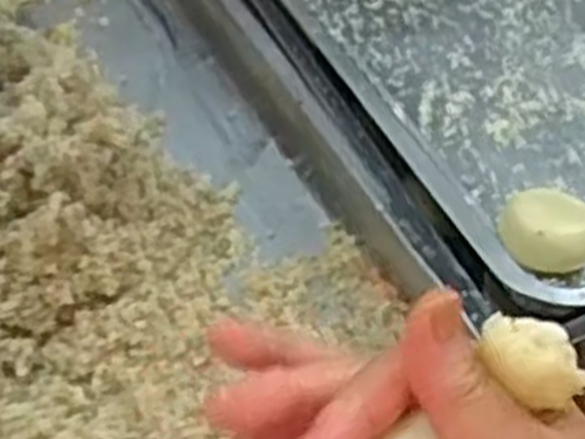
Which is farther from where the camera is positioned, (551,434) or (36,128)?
(36,128)

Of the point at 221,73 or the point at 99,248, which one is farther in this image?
the point at 221,73

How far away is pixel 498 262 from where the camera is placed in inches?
20.14

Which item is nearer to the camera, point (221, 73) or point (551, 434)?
point (551, 434)

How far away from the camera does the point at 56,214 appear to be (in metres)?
0.540

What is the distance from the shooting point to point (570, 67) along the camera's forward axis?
2.303 ft

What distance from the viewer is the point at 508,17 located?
0.733 metres

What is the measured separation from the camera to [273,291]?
1.915 ft

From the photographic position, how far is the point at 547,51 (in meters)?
0.710

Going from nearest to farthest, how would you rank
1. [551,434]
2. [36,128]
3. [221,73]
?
[551,434], [36,128], [221,73]

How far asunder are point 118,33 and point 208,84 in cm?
8.1

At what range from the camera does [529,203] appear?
56.5cm

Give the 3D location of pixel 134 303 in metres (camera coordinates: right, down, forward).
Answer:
(-0.083, 0.045, 0.559)

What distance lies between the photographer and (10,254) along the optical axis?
548 mm

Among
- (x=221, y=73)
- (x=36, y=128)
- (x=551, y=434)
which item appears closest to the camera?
(x=551, y=434)

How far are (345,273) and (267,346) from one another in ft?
0.849

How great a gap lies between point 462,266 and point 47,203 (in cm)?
21.6

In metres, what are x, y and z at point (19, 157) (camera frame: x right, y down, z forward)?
(-0.136, -0.031, 0.538)

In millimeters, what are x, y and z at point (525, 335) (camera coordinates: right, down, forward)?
(67, 33, 294)

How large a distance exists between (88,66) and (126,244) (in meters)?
0.188

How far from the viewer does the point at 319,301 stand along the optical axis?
58.1 centimetres

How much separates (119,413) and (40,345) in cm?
6.5

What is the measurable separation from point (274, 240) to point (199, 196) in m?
0.054
